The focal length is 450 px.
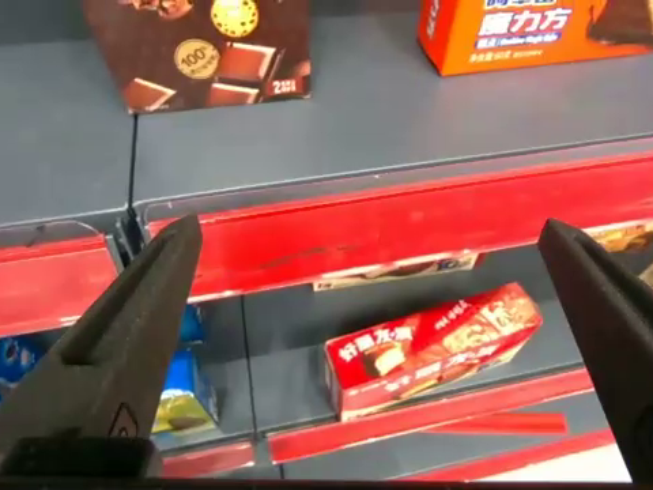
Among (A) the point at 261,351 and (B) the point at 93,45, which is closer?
(B) the point at 93,45

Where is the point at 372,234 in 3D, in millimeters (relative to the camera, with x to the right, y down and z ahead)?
(21, -5, 203)

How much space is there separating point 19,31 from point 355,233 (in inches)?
9.31

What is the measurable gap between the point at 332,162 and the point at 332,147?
10 mm

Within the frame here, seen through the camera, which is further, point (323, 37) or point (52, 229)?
point (323, 37)

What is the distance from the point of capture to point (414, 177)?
0.197 metres

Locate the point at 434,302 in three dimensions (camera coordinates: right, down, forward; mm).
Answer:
(148, 79, 603)

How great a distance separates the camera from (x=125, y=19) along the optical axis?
0.184 m

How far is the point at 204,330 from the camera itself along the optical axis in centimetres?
58.5

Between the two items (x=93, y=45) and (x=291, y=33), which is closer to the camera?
(x=291, y=33)

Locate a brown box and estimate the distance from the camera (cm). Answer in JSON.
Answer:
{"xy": [203, 49], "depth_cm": 19.9}

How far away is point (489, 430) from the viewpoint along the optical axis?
65.5 cm

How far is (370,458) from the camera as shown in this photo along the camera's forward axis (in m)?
0.641

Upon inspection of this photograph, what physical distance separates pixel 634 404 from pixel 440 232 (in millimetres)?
132

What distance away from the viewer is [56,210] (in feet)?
0.617

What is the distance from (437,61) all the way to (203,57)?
0.398 ft

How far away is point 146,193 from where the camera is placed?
0.631 feet

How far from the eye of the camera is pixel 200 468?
51.7 centimetres
